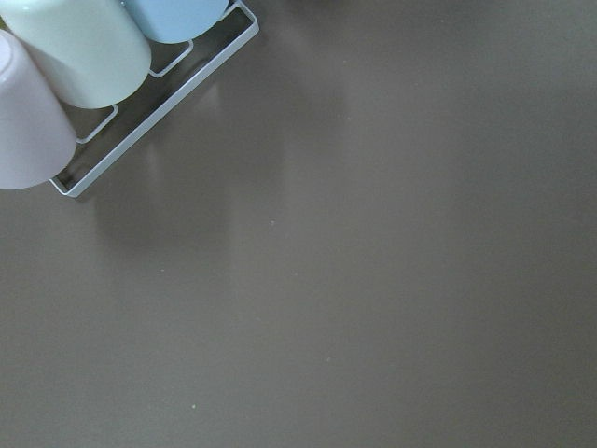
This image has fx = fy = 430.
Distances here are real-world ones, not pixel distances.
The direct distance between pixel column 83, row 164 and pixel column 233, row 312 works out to 0.186 m.
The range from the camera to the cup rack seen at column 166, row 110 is 0.383 m.
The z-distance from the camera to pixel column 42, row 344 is 0.371 m.
